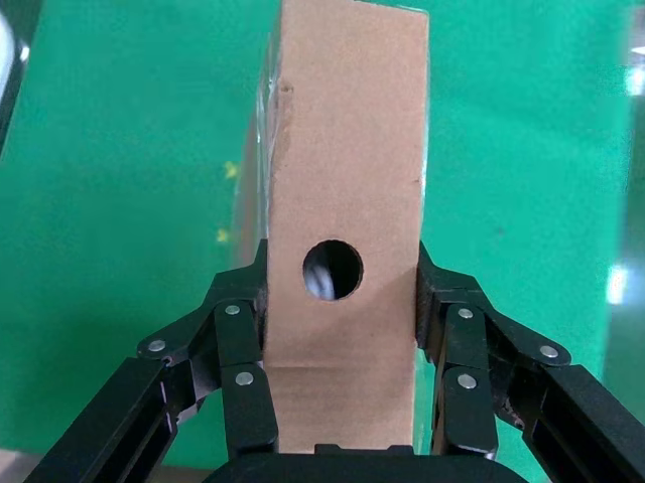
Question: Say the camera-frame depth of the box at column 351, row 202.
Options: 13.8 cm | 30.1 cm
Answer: 13.8 cm

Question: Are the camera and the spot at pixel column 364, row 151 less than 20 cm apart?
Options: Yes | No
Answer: Yes

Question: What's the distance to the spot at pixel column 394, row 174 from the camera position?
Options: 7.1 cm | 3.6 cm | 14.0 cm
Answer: 14.0 cm

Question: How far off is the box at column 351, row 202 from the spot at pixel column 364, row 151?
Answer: 1.7 cm

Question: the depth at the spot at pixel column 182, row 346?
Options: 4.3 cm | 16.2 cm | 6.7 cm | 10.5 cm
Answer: 10.5 cm

